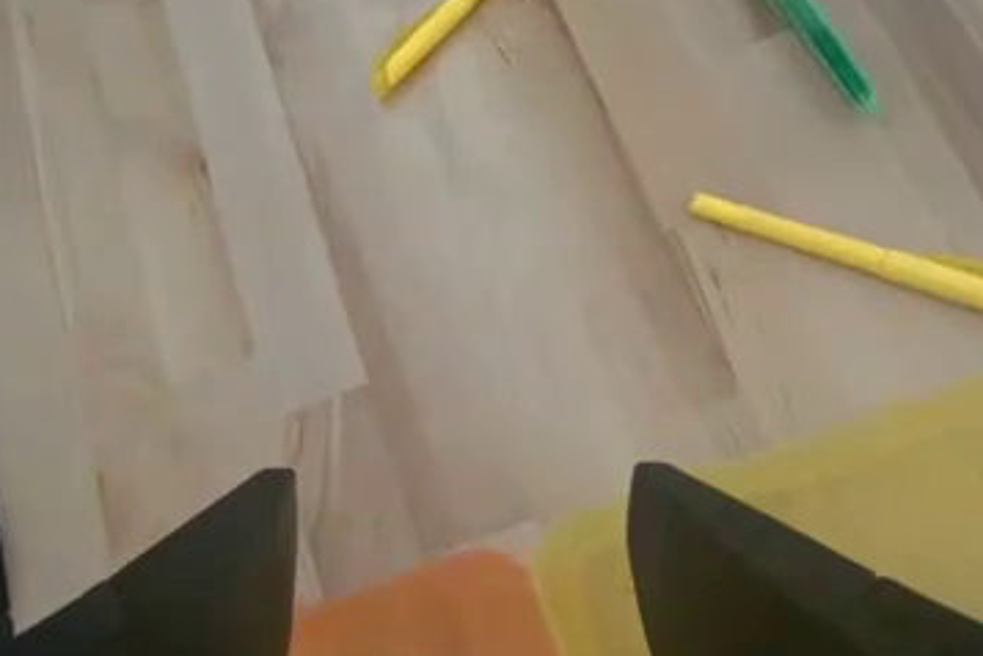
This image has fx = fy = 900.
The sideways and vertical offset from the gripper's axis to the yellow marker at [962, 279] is 20.1 cm right and 3.4 cm down.
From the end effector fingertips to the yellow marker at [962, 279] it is 29.9 cm.
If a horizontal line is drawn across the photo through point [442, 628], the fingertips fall above it.
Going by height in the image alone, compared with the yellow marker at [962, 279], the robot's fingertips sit lower.
